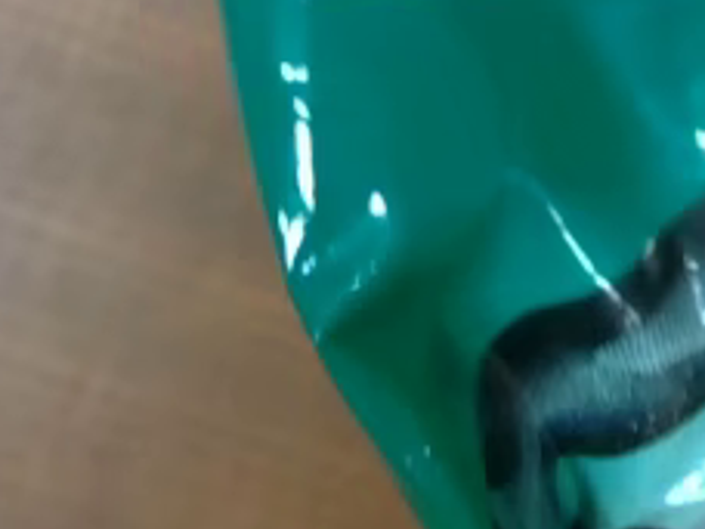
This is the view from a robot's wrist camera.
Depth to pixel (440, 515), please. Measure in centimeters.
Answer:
Roughly 9.4 centimeters from the viewpoint.
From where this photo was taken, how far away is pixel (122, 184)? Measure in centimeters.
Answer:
Somewhere near 9.1 centimeters.
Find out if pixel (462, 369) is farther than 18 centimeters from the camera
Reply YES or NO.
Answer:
NO
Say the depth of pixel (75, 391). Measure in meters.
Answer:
The camera is 0.100 meters from pixel (75, 391).
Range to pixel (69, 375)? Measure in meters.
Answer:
That's 0.100 meters.
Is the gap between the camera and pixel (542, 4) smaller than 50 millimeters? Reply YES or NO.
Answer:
NO
